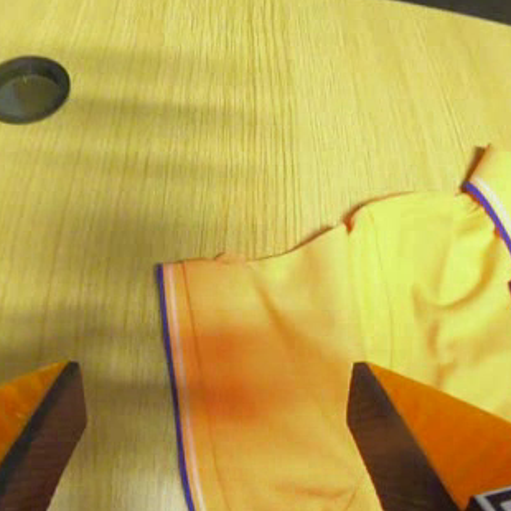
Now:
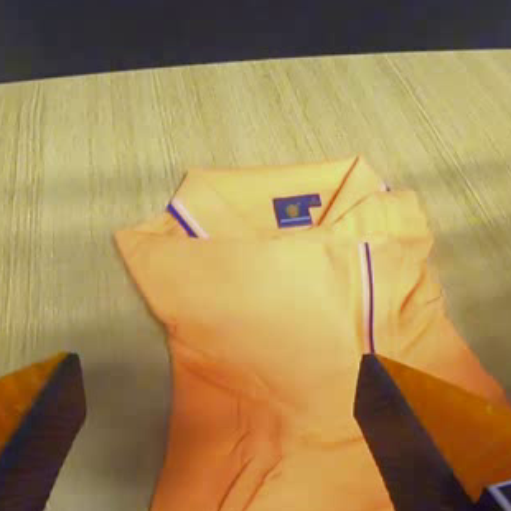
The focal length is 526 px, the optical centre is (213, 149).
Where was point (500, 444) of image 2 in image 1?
on the gripper
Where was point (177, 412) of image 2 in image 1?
hidden
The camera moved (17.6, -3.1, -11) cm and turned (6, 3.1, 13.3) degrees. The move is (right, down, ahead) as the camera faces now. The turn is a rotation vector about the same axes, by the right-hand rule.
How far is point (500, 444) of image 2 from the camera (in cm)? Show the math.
Same point in image 1: it moves with the camera, so can't triangulate
Depth ~ 8.7 cm
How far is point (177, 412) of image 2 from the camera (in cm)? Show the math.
Same point in image 1: hidden, so can't triangulate
Depth ~ 29.7 cm
